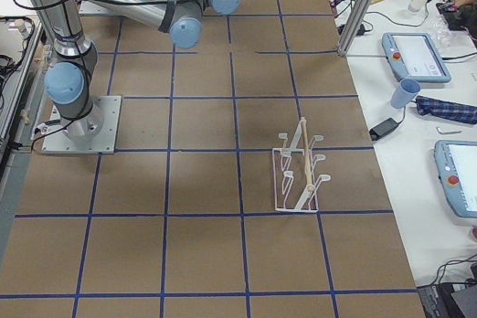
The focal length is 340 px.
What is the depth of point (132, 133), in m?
1.219
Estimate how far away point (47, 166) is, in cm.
115.1
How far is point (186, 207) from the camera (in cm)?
107.4
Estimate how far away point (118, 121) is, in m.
1.236
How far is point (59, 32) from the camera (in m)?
1.006
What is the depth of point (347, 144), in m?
1.181
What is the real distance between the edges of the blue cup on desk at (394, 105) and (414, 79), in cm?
12.2
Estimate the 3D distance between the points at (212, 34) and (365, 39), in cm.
71.9
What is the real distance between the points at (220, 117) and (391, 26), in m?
1.033
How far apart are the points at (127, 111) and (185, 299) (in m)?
0.701
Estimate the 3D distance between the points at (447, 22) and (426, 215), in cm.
103.5
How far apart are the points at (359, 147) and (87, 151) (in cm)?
95.2
